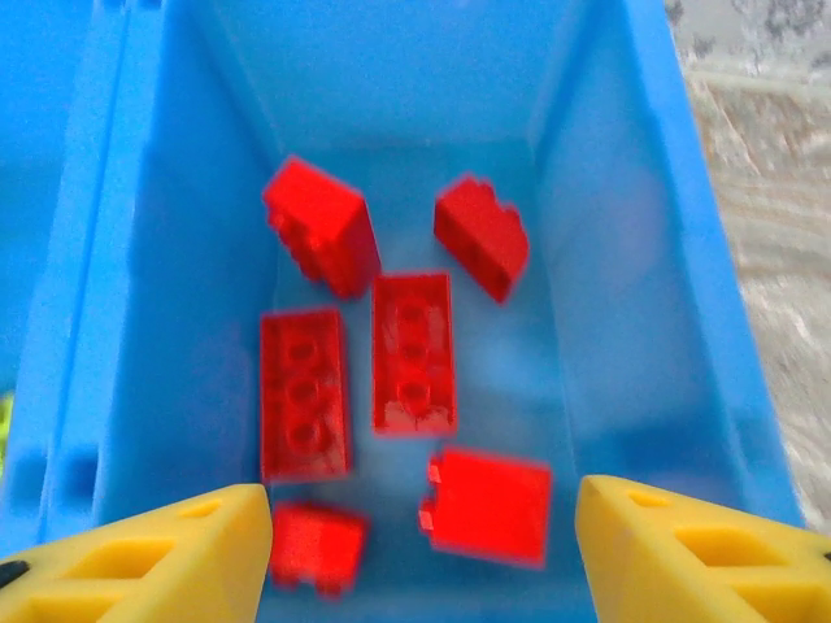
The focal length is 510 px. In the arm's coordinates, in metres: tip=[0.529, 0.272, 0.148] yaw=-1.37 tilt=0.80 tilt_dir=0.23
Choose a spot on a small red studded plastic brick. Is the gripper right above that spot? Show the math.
Small red studded plastic brick: pixel (413, 383)
Where the gripper would land: (430, 504)
Offset right in the image ≈ -0.005 m
Offset up in the image ≈ 0.044 m
Image right, in the arm's axes = (cos(yaw), sin(yaw)) = (cos(-1.37), sin(-1.37)) = (0.199, -0.980)
Image up, in the arm's axes = (-sin(yaw), cos(yaw)) = (0.980, 0.199)
Move = offset right * image right + offset up * image up = -0.005 * (0.199, -0.980) + 0.044 * (0.980, 0.199) = (0.042, 0.014) m
New position = tip + move = (0.529, 0.272) + (0.042, 0.014) = (0.571, 0.286) m
Distance to move = sqrt(0.042^2 + 0.014^2) = 0.044 m
Lined up (within 0.02 m)? 0.044 >= 0.02, so no
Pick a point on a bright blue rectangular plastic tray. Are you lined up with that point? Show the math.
Bright blue rectangular plastic tray: pixel (616, 366)
Where the gripper would land: (430, 504)
Offset right in the image ≈ 0.061 m
Offset up in the image ≈ 0.040 m
Image right, in the arm's axes = (cos(yaw), sin(yaw)) = (cos(-1.37), sin(-1.37)) = (0.199, -0.980)
Image up, in the arm's axes = (-sin(yaw), cos(yaw)) = (0.980, 0.199)
Move = offset right * image right + offset up * image up = 0.061 * (0.199, -0.980) + 0.040 * (0.980, 0.199) = (0.051, -0.052) m
New position = tip + move = (0.529, 0.272) + (0.051, -0.052) = (0.580, 0.220) m
Distance to move = sqrt(0.051^2 + (-0.052)^2) = 0.073 m
Lined up (within 0.02 m)? 0.073 >= 0.02, so no
